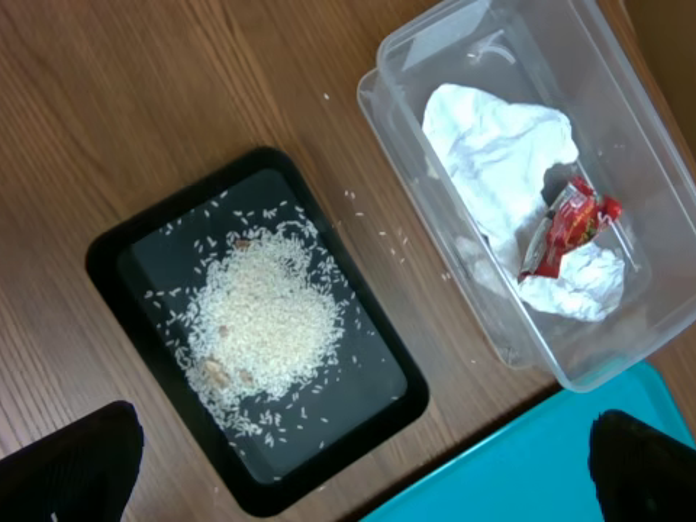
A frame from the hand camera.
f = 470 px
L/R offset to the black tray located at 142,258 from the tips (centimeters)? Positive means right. -19.8
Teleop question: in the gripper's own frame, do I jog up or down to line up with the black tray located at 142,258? down
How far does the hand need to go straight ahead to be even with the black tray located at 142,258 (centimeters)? 29.7
